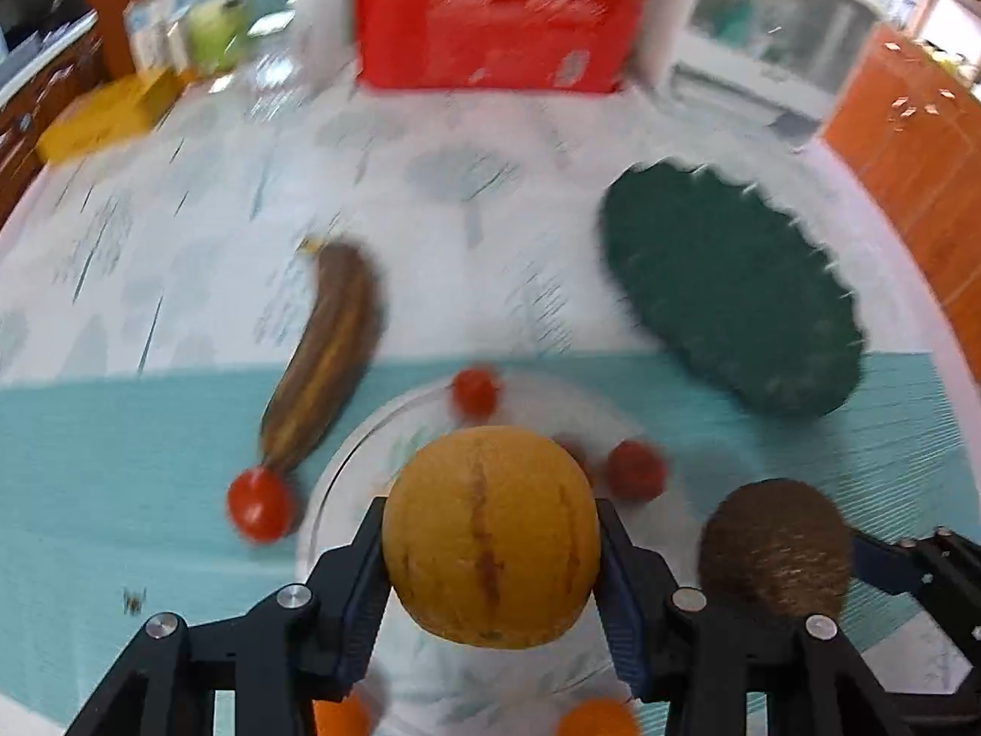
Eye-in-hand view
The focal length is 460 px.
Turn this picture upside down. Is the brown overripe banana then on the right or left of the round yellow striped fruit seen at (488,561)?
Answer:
right
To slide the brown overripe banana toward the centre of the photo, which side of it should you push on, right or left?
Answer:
left
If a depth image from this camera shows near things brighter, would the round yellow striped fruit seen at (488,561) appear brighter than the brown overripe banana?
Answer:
yes
